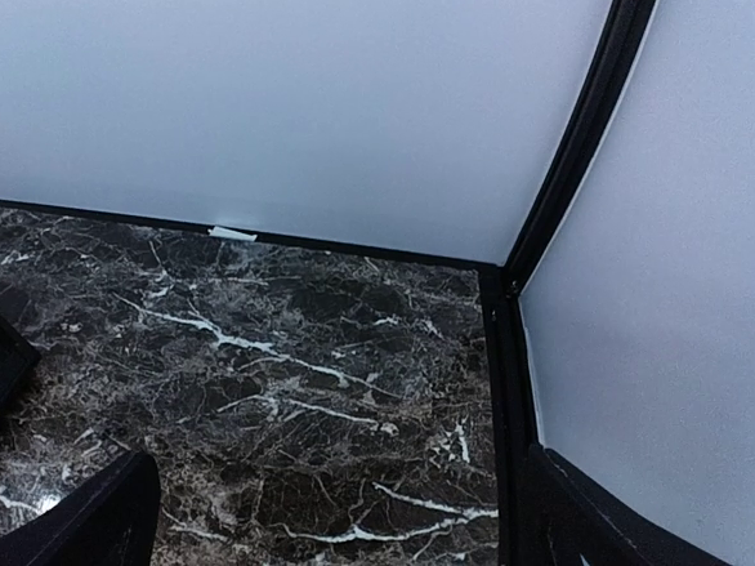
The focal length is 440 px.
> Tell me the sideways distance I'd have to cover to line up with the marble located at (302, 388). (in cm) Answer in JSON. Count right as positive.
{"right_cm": -3.5}
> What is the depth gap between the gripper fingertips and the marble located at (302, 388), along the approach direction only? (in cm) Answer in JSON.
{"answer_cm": 25.1}
